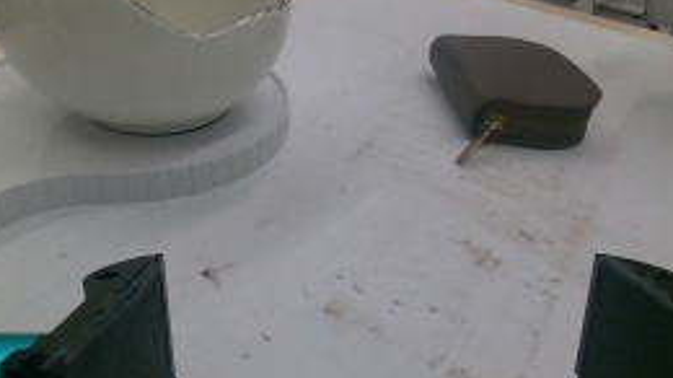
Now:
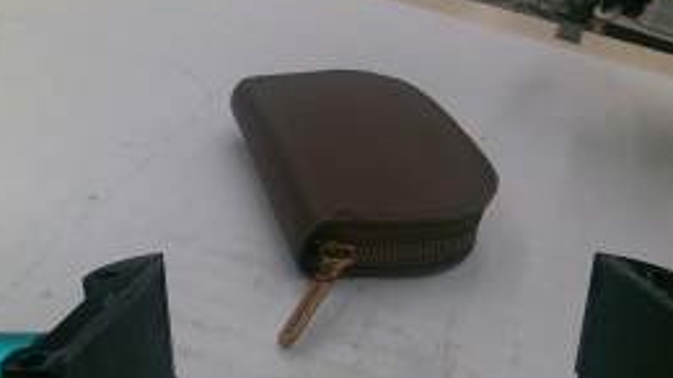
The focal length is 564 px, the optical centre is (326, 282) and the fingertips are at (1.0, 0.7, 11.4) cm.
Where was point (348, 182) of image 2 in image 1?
[504, 84]
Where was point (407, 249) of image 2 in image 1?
[539, 125]
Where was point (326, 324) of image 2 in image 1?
[483, 159]
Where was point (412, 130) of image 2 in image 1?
[548, 67]
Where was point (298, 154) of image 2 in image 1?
[474, 68]
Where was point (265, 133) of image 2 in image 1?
[453, 61]
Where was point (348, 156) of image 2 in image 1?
[505, 73]
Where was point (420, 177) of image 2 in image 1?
[551, 87]
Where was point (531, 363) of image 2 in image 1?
[612, 194]
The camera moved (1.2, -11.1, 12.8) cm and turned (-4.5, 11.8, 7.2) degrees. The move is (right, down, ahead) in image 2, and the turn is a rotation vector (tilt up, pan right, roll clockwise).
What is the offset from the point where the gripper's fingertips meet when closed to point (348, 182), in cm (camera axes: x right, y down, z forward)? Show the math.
In image 1: (504, 84)
Lens distortion: small
Without the rotation = (504, 84) rotated by (4.5, -11.8, -7.2) degrees = (358, 28)
Disparity in y = 28 − 182 = -154 px
Pixels from centre = 28 − 282 = -254 px
Depth = (focal length × move down − pixels from centre × move ahead) / disparity = (564 × (-11.1) − (-254) × 12.8) / (-154) = (-6260.4 − (-3251.2)) / (-154) = -3009.2 / (-154) = 19.5 cm
Right of the camera = (x − centre x) × depth / focal length = (348 − 326) × 19.5 / 564 = 0.8 cm
Down from the camera = (y − centre y) × depth / focal length = (182 − 282) × 19.5 / 564 = -3.5 cm
Offset = (right, down, depth) − fingertips = (0.8, -3.5, 19.5) − (1.0, 0.7, 11.4) = (-0.2, -4.2, 8.1) cm
Between the fingers? no
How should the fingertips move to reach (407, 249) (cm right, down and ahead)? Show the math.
In image 1: (539, 125)
Lens distortion: small
Without the rotation = (539, 125) rotated by (4.5, -11.8, -7.2) degrees = (395, 67)
Disparity in y = 67 − 249 = -182 px
Pixels from centre = 67 − 282 = -215 px
Depth = (focal length × move down − pixels from centre × move ahead) / disparity = (564 × (-11.1) − (-215) × 12.8) / (-182) = (-6260.4 − (-2752)) / (-182) = -3508.4 / (-182) = 19.3 cm
Right of the camera = (x − centre x) × depth / focal length = (407 − 326) × 19.3 / 564 = 2.8 cm
Down from the camera = (y − centre y) × depth / focal length = (249 − 282) × 19.3 / 564 = -1.1 cm
Offset = (right, down, depth) − fingertips = (2.8, -1.1, 19.3) − (1.0, 0.7, 11.4) = (1.8, -1.8, 7.9) cm
Between the fingers? no
